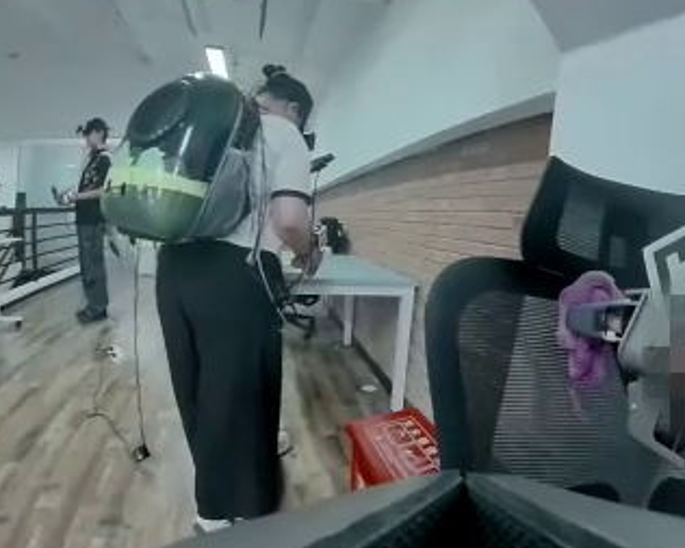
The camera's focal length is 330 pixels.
**Which of the surface at [332, 89] and the surface at [597, 70] is the camera farther from?**
Looks like the surface at [332, 89].

**What's the 3D distance the surface at [352, 377] to the surface at [185, 133]?**
~69.5 inches

**Is the surface at [447, 289] more remote from the camera than the surface at [386, 122]? (Y/N)**
N

**the depth at the surface at [653, 462]?**
It's 9.1 inches away.

**How far back from the surface at [185, 133] is the surface at [352, 377] along the optical axis?**
About 55.4 inches.

**So how far is the surface at [332, 89] from the surface at [653, 462]?**
approx 165.0 inches

**Can you measure the surface at [597, 70] to the surface at [386, 122]?**
~58.7 inches

